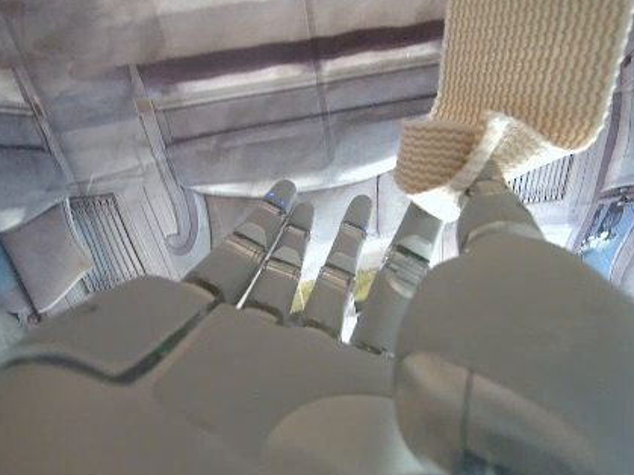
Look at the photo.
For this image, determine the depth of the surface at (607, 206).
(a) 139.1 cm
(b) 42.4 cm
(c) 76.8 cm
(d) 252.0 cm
c
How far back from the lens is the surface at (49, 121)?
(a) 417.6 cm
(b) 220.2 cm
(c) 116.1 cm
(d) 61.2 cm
d
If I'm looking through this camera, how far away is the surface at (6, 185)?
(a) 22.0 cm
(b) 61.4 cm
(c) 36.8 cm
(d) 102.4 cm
b
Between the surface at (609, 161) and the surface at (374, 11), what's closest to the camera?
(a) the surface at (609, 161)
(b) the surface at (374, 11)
b
